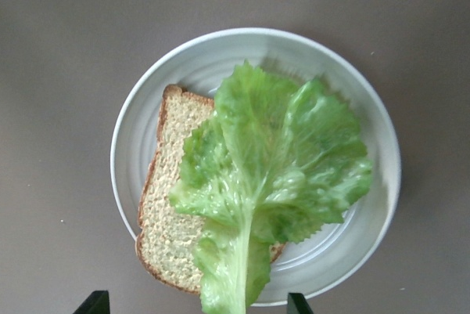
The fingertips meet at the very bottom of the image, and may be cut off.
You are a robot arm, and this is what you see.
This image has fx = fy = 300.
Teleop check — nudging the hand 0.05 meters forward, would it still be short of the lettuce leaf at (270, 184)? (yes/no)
No.
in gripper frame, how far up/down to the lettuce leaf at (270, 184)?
Up 0.060 meters.
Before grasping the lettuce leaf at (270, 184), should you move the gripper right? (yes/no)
Yes.
